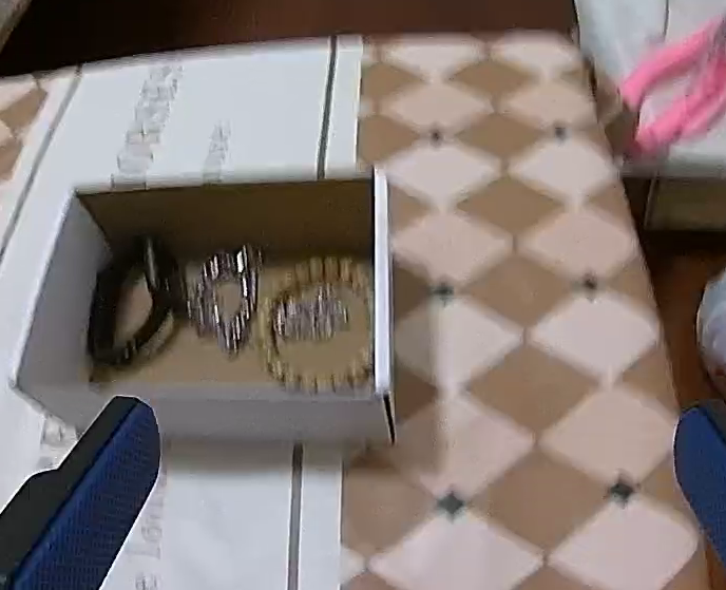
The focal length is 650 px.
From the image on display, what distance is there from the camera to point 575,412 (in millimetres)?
316

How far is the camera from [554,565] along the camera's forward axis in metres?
0.278

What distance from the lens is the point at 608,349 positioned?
330 millimetres

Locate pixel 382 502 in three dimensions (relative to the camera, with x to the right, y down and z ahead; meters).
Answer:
(0.008, 0.101, 0.304)

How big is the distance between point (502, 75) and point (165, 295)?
284 millimetres

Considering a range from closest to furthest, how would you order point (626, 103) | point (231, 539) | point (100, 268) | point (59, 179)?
point (231, 539), point (100, 268), point (59, 179), point (626, 103)

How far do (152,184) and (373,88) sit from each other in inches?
7.65

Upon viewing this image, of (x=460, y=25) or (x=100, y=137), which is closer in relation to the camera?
(x=100, y=137)

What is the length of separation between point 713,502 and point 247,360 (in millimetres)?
284

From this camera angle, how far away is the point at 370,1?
4.050 feet

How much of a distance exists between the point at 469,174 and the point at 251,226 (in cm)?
14.2

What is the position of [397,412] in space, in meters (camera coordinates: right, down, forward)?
(0.017, 0.060, 0.328)

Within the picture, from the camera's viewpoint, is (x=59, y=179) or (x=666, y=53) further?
(x=666, y=53)

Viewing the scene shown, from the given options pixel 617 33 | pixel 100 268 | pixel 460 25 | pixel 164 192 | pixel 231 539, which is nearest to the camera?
pixel 231 539

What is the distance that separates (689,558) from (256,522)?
0.210 metres

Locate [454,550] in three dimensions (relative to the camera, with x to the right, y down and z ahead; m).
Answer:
(0.041, 0.121, 0.289)

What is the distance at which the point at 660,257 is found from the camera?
2.782ft

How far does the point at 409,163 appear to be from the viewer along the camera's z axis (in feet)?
1.353

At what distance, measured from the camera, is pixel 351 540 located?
29.6cm

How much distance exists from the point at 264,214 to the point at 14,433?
19.7cm

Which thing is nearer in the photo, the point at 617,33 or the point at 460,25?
the point at 617,33

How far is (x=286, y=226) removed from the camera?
1.169ft

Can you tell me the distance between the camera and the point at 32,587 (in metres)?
0.068
